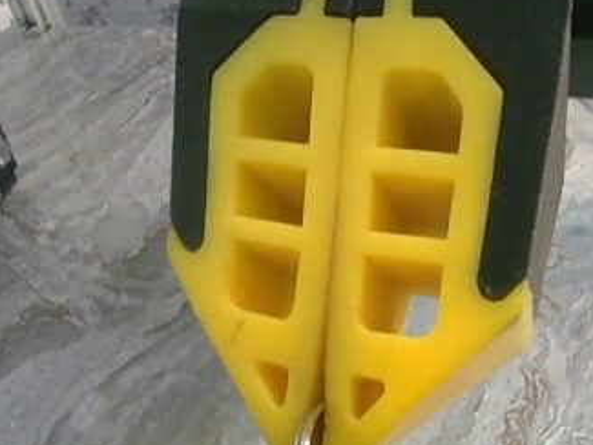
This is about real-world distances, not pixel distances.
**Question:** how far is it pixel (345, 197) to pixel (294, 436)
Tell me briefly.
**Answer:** Roughly 0.034m in a straight line.

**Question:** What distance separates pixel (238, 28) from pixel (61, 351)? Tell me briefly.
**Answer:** About 0.332m, straight-line.

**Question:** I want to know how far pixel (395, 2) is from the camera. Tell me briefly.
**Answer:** Somewhere near 0.090m.

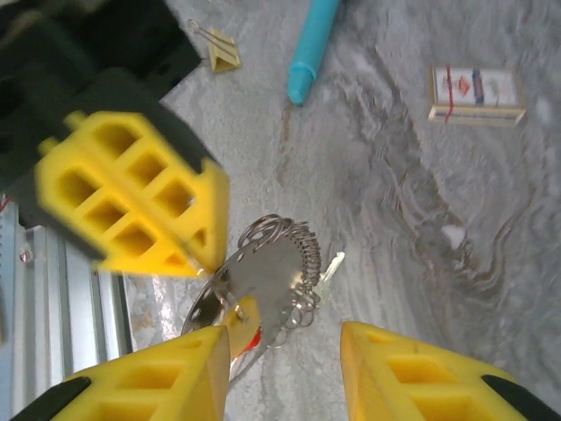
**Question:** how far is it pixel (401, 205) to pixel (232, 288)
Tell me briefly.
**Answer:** Roughly 0.231m in a straight line.

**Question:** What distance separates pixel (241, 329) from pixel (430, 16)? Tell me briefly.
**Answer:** About 0.462m, straight-line.

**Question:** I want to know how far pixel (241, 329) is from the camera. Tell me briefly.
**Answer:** Somewhere near 0.129m.

